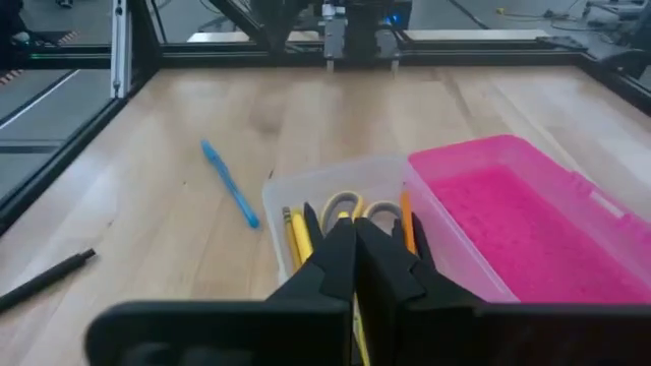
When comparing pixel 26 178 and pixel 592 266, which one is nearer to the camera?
pixel 592 266

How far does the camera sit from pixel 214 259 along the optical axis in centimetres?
27.0

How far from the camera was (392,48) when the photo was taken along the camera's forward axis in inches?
21.46

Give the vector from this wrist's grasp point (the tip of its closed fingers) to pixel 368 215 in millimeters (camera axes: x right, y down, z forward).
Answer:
(28, 10, 178)

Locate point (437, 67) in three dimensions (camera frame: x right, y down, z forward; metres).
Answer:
(0.191, -0.192, 0.556)

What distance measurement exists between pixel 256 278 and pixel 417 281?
0.691ft

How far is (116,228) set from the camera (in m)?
0.297

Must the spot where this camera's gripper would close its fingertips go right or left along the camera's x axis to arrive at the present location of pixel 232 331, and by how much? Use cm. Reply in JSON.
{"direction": "left", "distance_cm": 2.0}

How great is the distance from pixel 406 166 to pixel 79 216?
12.08 inches

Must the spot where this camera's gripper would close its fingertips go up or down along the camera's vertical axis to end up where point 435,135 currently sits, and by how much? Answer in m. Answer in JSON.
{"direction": "up", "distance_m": 0.074}

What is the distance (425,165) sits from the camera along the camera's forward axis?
32.8 centimetres

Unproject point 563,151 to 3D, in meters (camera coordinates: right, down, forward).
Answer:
(0.272, -0.034, 0.375)

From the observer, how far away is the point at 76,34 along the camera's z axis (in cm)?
297.0

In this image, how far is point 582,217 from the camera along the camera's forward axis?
28.5 centimetres

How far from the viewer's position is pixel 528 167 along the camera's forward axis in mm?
330

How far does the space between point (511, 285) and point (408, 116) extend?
0.835 feet

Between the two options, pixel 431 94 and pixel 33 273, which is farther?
pixel 431 94

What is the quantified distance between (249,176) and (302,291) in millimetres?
298

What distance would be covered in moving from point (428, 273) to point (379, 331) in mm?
19

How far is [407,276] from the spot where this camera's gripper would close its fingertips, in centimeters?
4.1

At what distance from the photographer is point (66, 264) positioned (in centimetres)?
26.0

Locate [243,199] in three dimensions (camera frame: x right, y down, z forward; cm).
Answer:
(-7.7, 1.7, 31.7)

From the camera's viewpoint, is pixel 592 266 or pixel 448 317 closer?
pixel 448 317

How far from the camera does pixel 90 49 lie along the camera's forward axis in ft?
1.906

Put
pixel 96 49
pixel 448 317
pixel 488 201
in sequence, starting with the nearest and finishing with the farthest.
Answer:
1. pixel 448 317
2. pixel 488 201
3. pixel 96 49

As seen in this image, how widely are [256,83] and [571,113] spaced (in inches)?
17.59

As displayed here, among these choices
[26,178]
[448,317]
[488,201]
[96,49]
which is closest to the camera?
[448,317]
